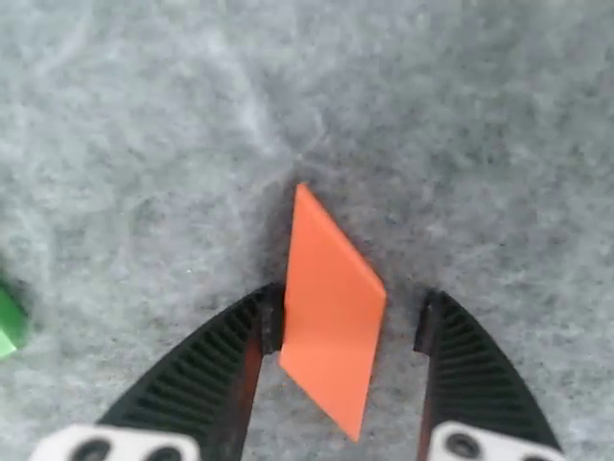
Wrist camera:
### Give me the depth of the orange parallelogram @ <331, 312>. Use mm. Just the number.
112

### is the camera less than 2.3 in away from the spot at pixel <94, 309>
no

